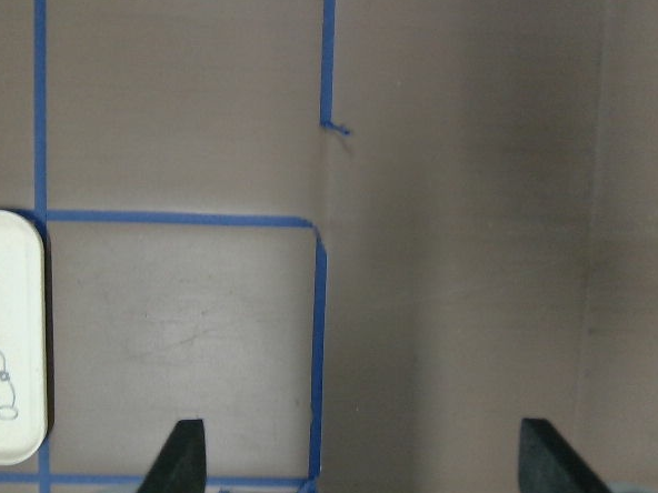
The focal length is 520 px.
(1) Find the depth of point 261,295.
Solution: 45.1 centimetres.
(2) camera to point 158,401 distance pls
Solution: 45.6 centimetres.
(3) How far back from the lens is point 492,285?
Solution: 45.7 centimetres.
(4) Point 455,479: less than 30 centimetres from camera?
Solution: No.
